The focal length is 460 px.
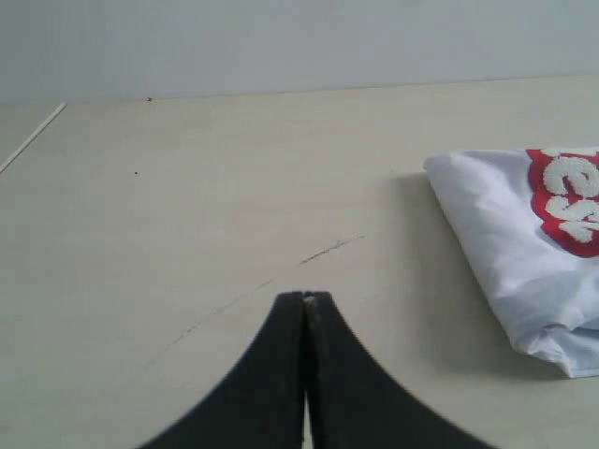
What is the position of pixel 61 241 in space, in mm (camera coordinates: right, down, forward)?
(-215, 35, 422)

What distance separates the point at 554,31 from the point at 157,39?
20.78 inches

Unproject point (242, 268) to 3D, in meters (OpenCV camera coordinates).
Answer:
(-0.045, 0.053, 0.377)

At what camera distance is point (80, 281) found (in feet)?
1.242

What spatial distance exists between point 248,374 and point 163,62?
2.077 feet

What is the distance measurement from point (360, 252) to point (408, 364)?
0.109 metres

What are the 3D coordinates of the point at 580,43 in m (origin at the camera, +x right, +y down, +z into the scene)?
(0.380, -0.216, 0.626)

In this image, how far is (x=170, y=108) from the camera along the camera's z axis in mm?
651

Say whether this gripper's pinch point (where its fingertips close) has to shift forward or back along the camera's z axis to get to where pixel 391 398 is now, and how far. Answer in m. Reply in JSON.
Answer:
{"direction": "back", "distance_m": 0.049}

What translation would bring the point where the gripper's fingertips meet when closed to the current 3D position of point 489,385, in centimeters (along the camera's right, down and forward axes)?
(11.3, 7.8, 16.1)

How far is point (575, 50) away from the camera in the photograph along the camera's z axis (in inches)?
24.90

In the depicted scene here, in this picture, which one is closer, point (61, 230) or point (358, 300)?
point (358, 300)

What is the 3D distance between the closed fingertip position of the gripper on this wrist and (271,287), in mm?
241

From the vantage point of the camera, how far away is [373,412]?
0.218 ft

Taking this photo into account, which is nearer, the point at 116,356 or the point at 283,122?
the point at 116,356

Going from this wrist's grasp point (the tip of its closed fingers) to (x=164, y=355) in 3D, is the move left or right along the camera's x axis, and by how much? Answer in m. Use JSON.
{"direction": "left", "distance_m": 0.092}

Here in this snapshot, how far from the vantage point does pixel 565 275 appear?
307mm

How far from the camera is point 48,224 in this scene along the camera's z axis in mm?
446

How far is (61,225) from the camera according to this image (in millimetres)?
442

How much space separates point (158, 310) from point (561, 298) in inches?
10.82

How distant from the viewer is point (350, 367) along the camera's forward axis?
0.080 m

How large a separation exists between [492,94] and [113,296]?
52.5cm

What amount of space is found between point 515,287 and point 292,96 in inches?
17.17

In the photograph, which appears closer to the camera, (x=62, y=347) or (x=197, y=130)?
(x=62, y=347)

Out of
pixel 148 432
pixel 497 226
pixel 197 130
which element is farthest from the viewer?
pixel 197 130

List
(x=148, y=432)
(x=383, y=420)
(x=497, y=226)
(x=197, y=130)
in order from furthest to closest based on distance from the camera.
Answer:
1. (x=197, y=130)
2. (x=497, y=226)
3. (x=148, y=432)
4. (x=383, y=420)

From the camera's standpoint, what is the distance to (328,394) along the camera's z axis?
72 millimetres
